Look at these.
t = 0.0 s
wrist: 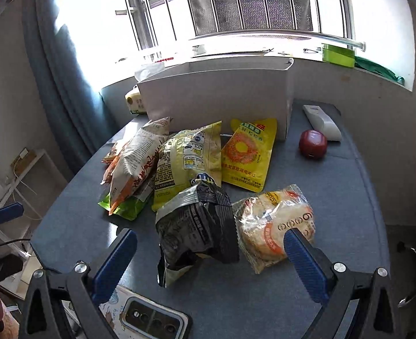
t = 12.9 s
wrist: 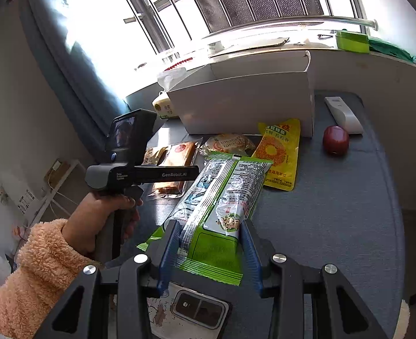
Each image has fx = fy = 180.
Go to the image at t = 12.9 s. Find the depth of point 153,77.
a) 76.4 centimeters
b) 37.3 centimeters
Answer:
a
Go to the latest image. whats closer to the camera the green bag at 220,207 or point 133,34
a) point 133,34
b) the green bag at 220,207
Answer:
b
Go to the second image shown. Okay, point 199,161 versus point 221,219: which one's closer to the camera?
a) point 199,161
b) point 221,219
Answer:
b
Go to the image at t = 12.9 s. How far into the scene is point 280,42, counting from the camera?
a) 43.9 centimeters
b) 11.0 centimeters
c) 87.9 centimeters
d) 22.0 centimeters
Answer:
a
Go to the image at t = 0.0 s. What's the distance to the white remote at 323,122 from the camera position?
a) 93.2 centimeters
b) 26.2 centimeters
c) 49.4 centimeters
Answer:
b
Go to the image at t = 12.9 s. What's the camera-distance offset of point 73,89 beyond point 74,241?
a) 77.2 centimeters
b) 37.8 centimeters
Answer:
b
